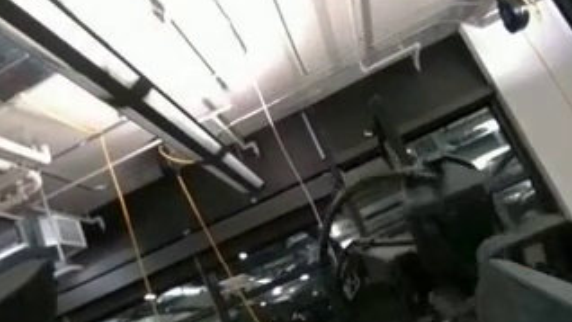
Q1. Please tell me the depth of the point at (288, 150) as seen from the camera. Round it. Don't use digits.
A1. Five hundred fifty-two centimetres.

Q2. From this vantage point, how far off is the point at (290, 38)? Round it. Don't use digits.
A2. Four hundred forty-seven centimetres.

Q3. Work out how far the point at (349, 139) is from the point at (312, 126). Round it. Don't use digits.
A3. Thirty-seven centimetres.

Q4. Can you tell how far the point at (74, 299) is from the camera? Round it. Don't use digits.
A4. Five hundred nineteen centimetres.

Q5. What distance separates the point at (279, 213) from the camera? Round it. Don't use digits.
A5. Five hundred twenty-nine centimetres.

